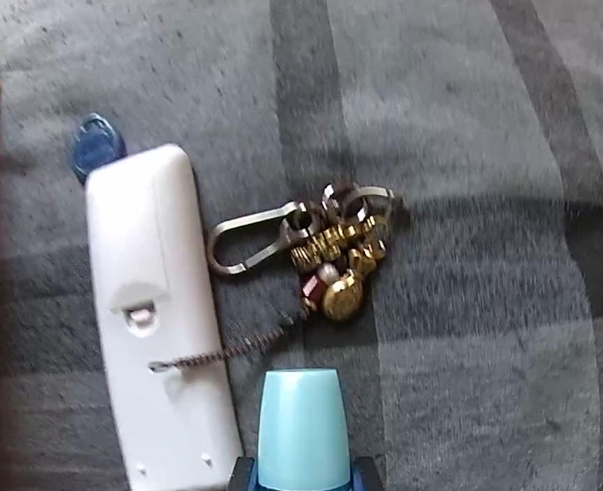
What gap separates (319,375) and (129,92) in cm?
15.9

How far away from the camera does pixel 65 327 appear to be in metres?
0.158

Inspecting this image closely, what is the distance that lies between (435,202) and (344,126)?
4.8cm

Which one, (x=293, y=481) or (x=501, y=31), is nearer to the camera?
(x=293, y=481)

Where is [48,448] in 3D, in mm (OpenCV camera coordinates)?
(-108, 78, 144)

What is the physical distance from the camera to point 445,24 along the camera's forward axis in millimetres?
191

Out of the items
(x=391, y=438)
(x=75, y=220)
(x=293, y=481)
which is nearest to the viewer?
(x=293, y=481)

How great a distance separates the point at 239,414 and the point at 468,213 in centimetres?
11.7

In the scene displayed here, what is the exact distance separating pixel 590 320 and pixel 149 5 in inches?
10.35

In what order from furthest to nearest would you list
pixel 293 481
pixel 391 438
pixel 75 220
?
pixel 75 220, pixel 391 438, pixel 293 481

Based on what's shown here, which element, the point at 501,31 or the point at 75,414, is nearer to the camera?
the point at 75,414

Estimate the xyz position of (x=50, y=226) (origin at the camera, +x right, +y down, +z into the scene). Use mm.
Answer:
(-111, -15, 171)

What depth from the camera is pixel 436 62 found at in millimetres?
183

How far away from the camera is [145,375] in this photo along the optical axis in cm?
14.1

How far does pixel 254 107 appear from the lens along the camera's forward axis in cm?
18.0

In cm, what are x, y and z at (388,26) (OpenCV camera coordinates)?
(4.0, -11.0, 19.0)

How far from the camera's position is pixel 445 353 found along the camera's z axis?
148 mm

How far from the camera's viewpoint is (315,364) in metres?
0.150

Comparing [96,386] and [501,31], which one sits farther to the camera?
[501,31]

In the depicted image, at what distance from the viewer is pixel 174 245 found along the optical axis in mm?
154

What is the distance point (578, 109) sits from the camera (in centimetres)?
17.6

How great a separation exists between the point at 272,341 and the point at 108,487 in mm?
89

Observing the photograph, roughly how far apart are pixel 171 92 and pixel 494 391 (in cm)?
18.5
